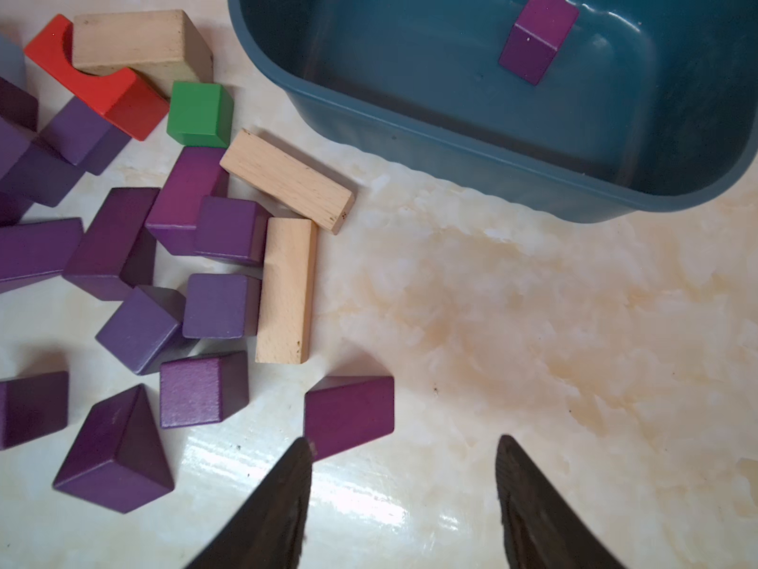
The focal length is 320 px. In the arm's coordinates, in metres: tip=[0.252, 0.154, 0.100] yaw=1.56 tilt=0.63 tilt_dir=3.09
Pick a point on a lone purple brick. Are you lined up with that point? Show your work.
Lone purple brick: at (349, 416)
Where the gripper would land if it went straight down: (397, 398)
Error right in the picture ≈ -0.024 m
Error up in the picture ≈ -0.005 m
Picture right, in the arm's axes = (cos(yaw), sin(yaw)) = (cos(1.56), sin(1.56)) = (0.011, 1.000)
Picture up, in the arm's axes = (-sin(yaw), cos(yaw)) = (-1.000, 0.011)
Move = error right · picture right + error up · picture up = -0.024 · (0.011, 1.000) + (-0.005) · (-1.000, 0.011) = (0.005, -0.024) m
Target = tip + move = (0.252, 0.154) + (0.005, -0.024) = (0.257, 0.130) m
Length of the move = √(0.005² + (-0.024)²) = 0.025 m
Lined up (within 0.02 m)? 0.025 ≥ 0.02, so no
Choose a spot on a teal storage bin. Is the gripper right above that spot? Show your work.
Teal storage bin: at (435, 143)
Where the gripper would land if it went straight down: (397, 398)
Error right in the picture ≈ 0.014 m
Error up in the picture ≈ 0.108 m
Picture right, in the arm's axes = (cos(yaw), sin(yaw)) = (cos(1.56), sin(1.56)) = (0.011, 1.000)
Picture up, in the arm's axes = (-sin(yaw), cos(yaw)) = (-1.000, 0.011)
Move = error right · picture right + error up · picture up = 0.014 · (0.011, 1.000) + 0.108 · (-1.000, 0.011) = (-0.108, 0.015) m
Target = tip + move = (0.252, 0.154) + (-0.108, 0.015) = (0.144, 0.169) m
Length of the move = √((-0.108)² + 0.015²) = 0.109 m
Lined up (within 0.02 m)? 0.109 ≥ 0.02, so no
